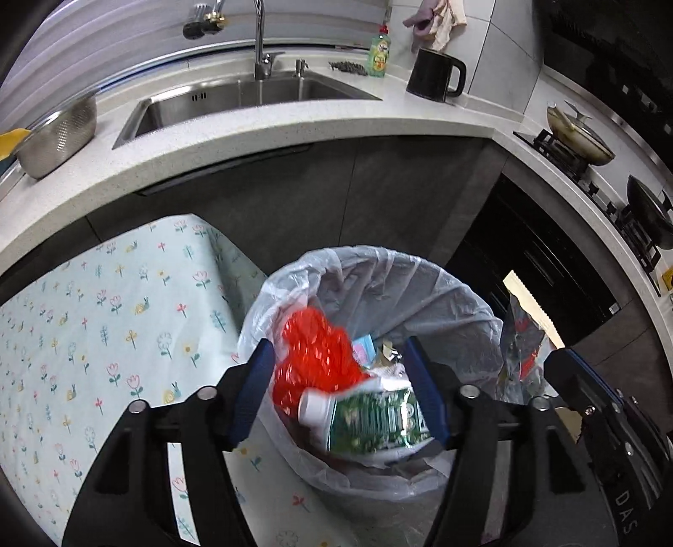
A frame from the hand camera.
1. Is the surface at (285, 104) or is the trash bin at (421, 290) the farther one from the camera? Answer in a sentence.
The surface at (285, 104) is the more distant one.
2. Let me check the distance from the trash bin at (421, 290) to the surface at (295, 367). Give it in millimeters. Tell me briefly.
Looks like 178 millimeters.
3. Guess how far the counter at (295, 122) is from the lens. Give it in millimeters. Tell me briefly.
Depth: 344 millimeters.
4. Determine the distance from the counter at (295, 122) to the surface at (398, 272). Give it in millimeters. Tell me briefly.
About 270 millimeters.
